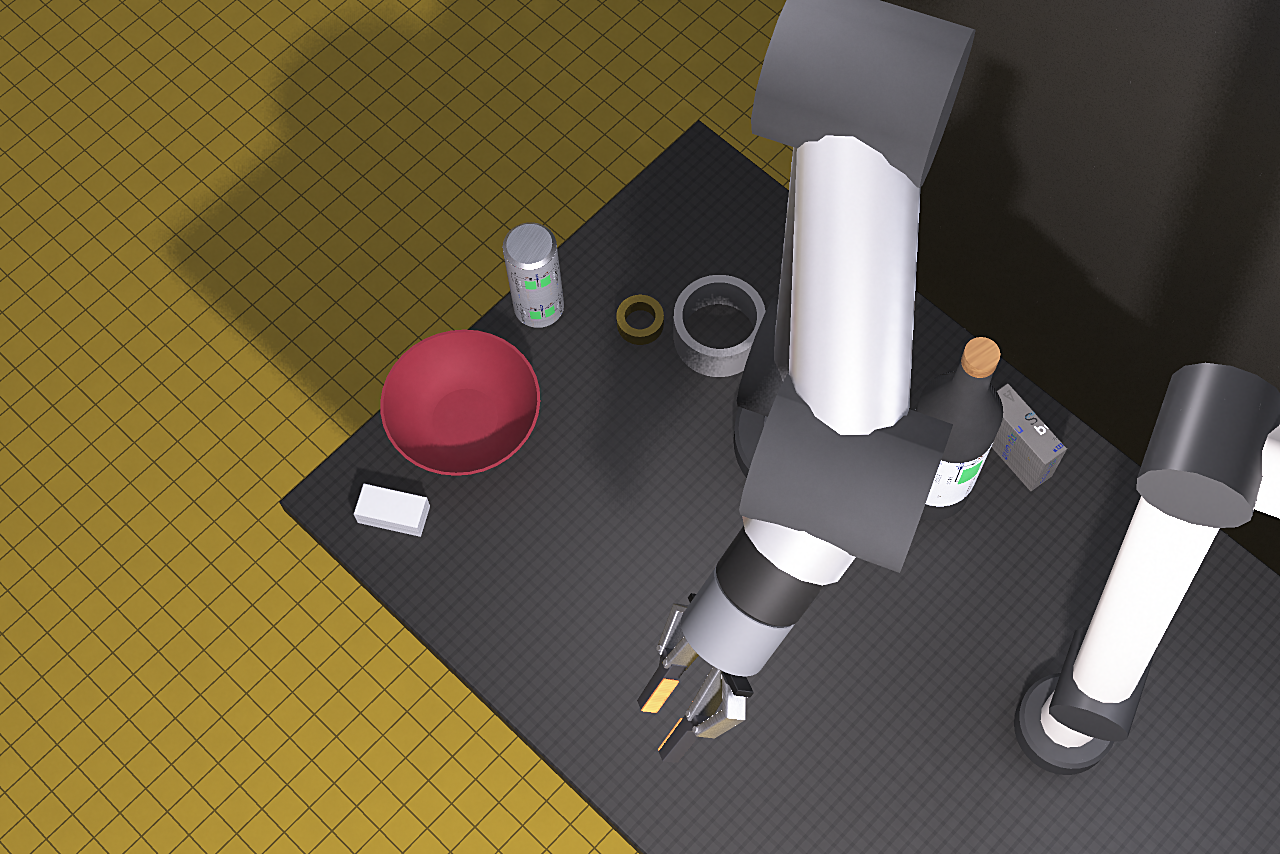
> Does pixel (x=693, y=367) appear deeper in the image than the bottle at pixel (x=971, y=422)?
Yep.
> How far back from the lens is the box at pixel (x=392, y=510), in m?
1.66
> Distance, pixel (x=161, y=413) to the box at pixel (x=392, y=510), in m?
0.93
